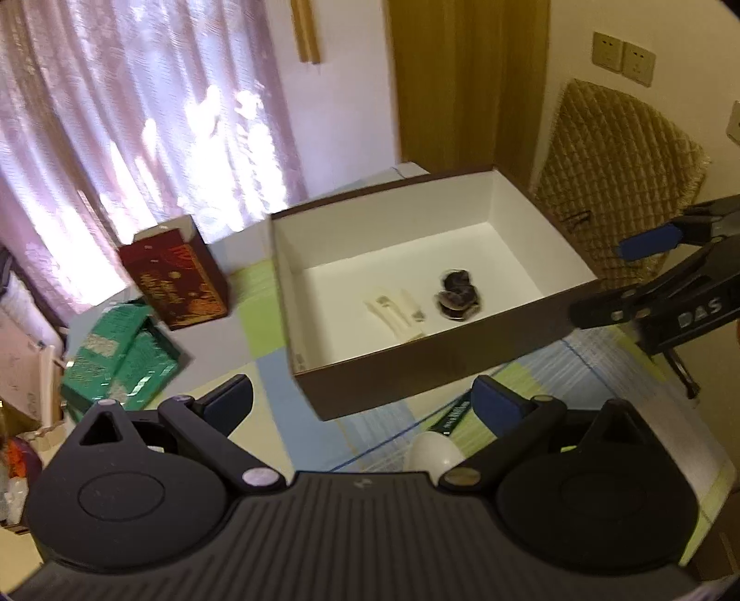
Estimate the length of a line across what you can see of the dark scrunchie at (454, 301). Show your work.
Physical size ≈ 5.5 cm
Edges: (436, 304), (475, 287)
Size in the image = √((475 - 436)² + (304 - 287)²) = 43 px
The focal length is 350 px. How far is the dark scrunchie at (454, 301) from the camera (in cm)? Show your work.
Depth = focal length · physical size / size in the image = 350 · 5.5 / 43 = 44.8 cm
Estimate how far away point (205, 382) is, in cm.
41.7
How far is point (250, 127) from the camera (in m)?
1.245
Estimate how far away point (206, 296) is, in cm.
44.3
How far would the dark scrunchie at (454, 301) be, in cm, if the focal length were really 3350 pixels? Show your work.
Depth = focal length · physical size / size in the image = 3350 · 5.5 / 43 = 428.5 cm
